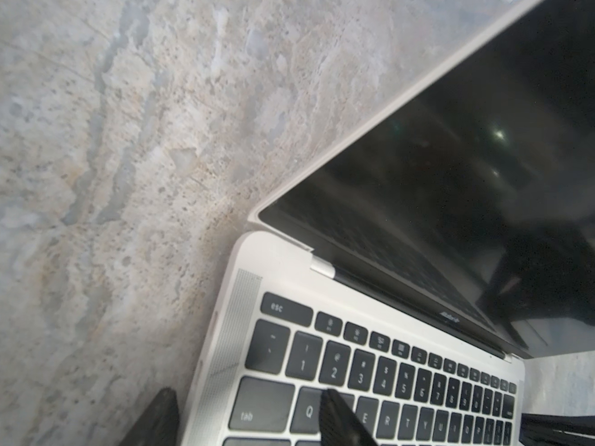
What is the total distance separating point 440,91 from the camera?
0.239 ft

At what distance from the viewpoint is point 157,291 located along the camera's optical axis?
88mm

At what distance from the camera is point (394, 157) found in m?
0.087

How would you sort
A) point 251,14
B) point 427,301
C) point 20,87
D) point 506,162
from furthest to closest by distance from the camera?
point 427,301 > point 251,14 > point 506,162 > point 20,87

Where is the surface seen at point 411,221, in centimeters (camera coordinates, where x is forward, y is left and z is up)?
(11.1, -3.8, 0.0)

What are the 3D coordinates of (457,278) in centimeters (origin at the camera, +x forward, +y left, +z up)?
(14.8, -7.0, -2.4)

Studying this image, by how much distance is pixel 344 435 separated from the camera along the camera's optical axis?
74mm

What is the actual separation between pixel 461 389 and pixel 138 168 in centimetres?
22.4

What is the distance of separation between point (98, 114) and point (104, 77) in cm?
1.1

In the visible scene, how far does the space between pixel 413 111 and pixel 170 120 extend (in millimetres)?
70

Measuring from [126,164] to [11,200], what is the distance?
0.030 meters

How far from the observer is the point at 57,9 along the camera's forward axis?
7.4 centimetres

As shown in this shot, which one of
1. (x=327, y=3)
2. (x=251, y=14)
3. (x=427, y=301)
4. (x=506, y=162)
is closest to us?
(x=506, y=162)

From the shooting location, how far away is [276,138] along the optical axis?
122 millimetres

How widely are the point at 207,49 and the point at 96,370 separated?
102 millimetres

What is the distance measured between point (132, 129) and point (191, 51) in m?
0.034

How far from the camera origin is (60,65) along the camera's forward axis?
0.074m

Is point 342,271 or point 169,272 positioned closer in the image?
point 169,272

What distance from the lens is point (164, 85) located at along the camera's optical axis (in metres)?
0.092

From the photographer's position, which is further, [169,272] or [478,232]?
[478,232]

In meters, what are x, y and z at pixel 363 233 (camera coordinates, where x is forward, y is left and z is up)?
(0.116, -0.023, -0.004)

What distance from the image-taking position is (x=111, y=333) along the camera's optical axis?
79mm

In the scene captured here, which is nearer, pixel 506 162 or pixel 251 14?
pixel 506 162
